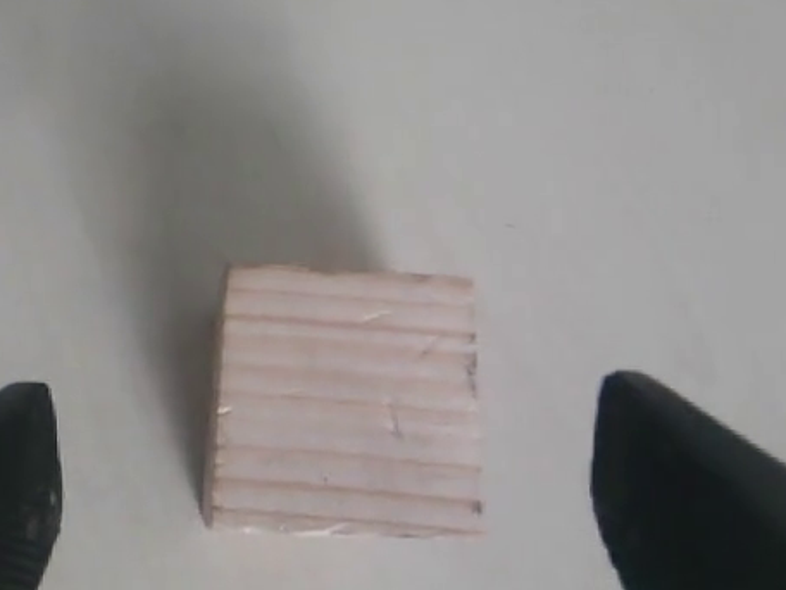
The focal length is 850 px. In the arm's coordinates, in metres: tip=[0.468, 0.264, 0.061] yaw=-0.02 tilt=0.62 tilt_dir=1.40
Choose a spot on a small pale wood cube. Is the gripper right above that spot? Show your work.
Small pale wood cube: pixel (347, 413)
Where the gripper would land: (297, 439)
Offset right in the picture: about 0.009 m
Offset up in the picture: about 0.004 m
Picture right, in the arm's axes = (cos(yaw), sin(yaw)) = (cos(-0.02), sin(-0.02)) = (1.000, -0.020)
Picture up, in the arm's axes = (-sin(yaw), cos(yaw)) = (0.020, 1.000)
Move = offset right * picture right + offset up * picture up = 0.009 * (1.000, -0.020) + 0.004 * (0.020, 1.000) = (0.009, 0.004) m
New position = tip + move = (0.468, 0.264) + (0.009, 0.004) = (0.477, 0.268) m
Distance to move = sqrt(0.009^2 + 0.004^2) = 0.010 m
Lined up (within 0.02 m)? 0.010 < 0.02, so yes
